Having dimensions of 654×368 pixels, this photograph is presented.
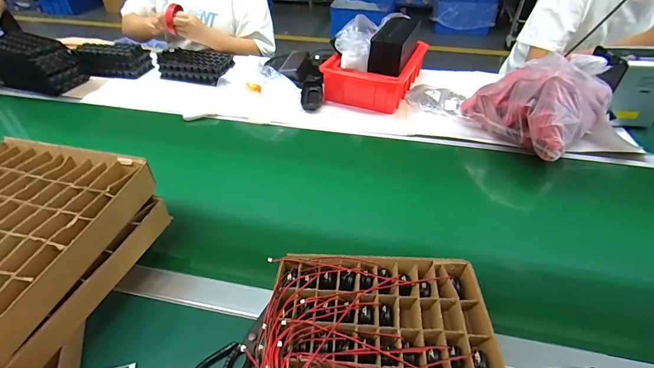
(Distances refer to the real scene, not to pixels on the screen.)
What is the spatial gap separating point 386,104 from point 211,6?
785 millimetres

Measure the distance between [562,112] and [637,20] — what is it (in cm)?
65.1

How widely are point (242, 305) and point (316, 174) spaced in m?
0.68

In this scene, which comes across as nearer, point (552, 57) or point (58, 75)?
point (552, 57)

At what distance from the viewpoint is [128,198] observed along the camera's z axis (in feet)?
1.37

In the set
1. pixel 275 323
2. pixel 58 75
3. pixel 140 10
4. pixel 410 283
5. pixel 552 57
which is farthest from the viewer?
pixel 140 10

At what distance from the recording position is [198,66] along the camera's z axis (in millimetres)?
931

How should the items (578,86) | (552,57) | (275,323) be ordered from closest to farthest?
(275,323), (578,86), (552,57)

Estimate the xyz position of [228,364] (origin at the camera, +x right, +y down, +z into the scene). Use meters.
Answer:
(-0.113, 0.206, 0.385)

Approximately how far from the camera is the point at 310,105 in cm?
81.7

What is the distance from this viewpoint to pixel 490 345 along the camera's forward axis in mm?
371

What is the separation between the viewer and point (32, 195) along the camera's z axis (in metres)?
0.41

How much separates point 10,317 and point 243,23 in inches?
44.12

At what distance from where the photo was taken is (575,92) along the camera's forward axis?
610mm

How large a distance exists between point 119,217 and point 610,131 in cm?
89.9

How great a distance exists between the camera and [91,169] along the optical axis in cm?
44.7

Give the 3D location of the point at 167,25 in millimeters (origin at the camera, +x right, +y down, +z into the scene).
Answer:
(-495, -491, 1044)

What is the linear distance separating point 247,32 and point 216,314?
1039 millimetres

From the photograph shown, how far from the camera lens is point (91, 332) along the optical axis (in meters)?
0.41

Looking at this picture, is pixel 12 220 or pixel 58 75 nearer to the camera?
pixel 12 220

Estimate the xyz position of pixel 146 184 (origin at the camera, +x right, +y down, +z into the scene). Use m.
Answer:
(-0.241, 0.001, 0.448)

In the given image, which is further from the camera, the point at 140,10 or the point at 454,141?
the point at 140,10

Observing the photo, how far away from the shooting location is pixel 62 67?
0.90 m
